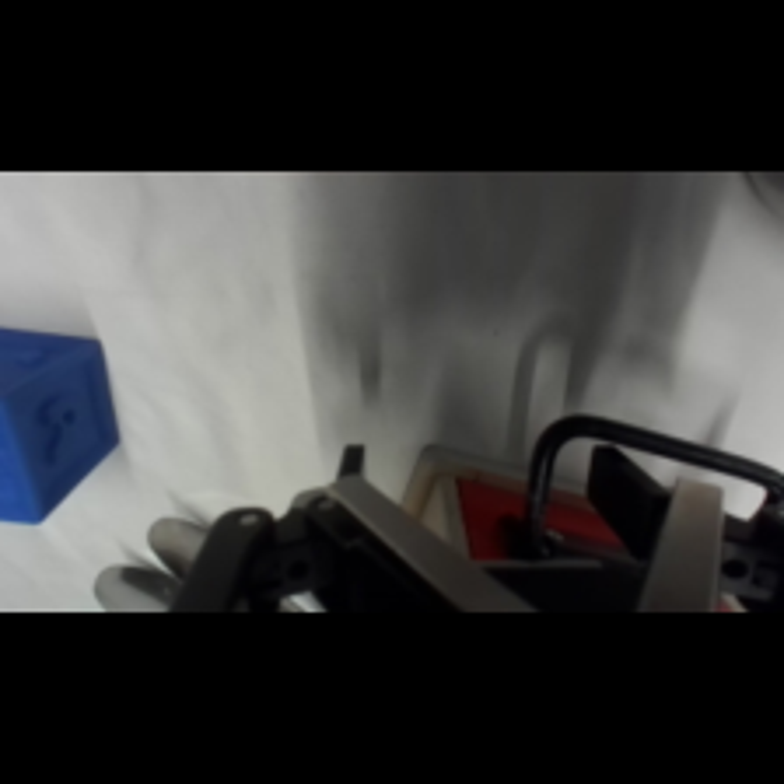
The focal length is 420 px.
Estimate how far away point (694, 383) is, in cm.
17.7
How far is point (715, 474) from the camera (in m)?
0.195
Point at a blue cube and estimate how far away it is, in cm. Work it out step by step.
Position in the image: (47, 421)
Endpoints: (59, 337), (59, 502)
Apparent size = 502 − 337 = 165 px
Actual size ≈ 6.5 cm
Distance = focal length × actual size ÷ apparent size = 420 × 6.5 ÷ 165 = 16.5 cm
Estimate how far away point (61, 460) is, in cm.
16.3
